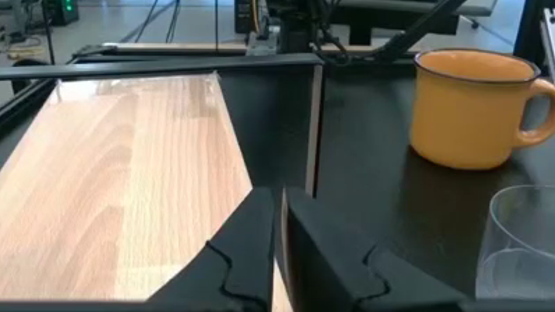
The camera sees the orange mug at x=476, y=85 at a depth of 39.5cm.
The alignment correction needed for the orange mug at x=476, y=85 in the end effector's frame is 19.9cm right and 4.0cm down.
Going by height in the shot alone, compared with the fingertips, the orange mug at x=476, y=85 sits higher.
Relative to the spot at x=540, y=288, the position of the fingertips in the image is higher.
